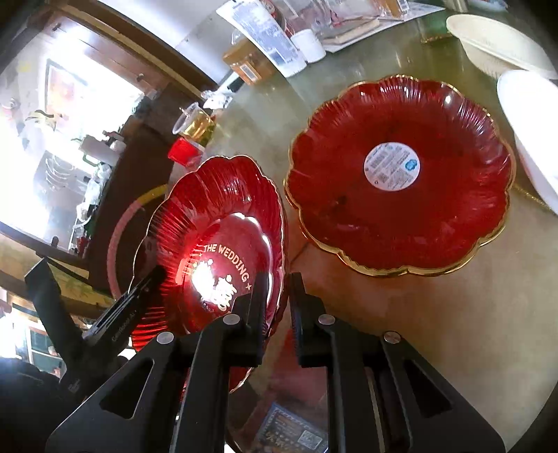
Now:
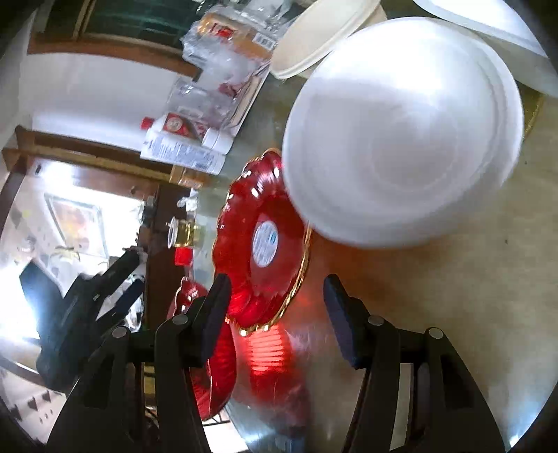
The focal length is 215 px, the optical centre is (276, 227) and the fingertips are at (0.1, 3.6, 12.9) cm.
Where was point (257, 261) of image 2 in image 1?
[374, 181]
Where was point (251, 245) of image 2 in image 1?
[362, 159]
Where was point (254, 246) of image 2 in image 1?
[369, 162]
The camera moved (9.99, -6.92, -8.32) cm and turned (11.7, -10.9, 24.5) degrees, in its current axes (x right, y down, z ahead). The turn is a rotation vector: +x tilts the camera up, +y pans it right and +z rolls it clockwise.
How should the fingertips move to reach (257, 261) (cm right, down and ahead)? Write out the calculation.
Match in image 1: (374, 181)
Lens distortion: small
Without the rotation = (374, 181) rotated by (-11.7, 10.9, -24.5) degrees = (400, 175)
Disparity in x = 400 - 257 = 143 px
Pixels from centre = 400 - 276 = 124 px
Depth = (focal length * move right - pixels from centre * move ahead) / disparity = (215 * 9.99 - 124 * (-8.32)) / 143 = (2147.85 - (-1031.68)) / 143 = 3179.53 / 143 = 22.2 cm
Right of the camera = (x - centre x) * depth / focal length = (257 - 276) * 22.2 / 215 = -2.0 cm
Down from the camera = (y - centre y) * depth / focal length = (261 - 227) * 22.2 / 215 = 3.5 cm
From the fingertips = (right, down, depth) - fingertips = (-2.0, 3.5, 22.2) - (0.1, 3.6, 12.9) = (-2.1, -0.1, 9.3) cm
Between the fingers? no
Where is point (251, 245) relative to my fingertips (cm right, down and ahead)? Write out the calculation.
Match in image 1: (362, 159)
Lens distortion: small
Without the rotation = (362, 159) rotated by (-11.7, 10.9, -24.5) degrees = (377, 162)
Disparity in x = 377 - 251 = 126 px
Pixels from centre = 377 - 276 = 101 px
Depth = (focal length * move right - pixels from centre * move ahead) / disparity = (215 * 9.99 - 101 * (-8.32)) / 126 = (2147.85 - (-840.32)) / 126 = 2988.17 / 126 = 23.7 cm
Right of the camera = (x - centre x) * depth / focal length = (251 - 276) * 23.7 / 215 = -2.8 cm
Down from the camera = (y - centre y) * depth / focal length = (245 - 227) * 23.7 / 215 = 2.0 cm
From the fingertips = (right, down, depth) - fingertips = (-2.8, 2.0, 23.7) - (0.1, 3.6, 12.9) = (-2.9, -1.6, 10.8) cm
Between the fingers? no
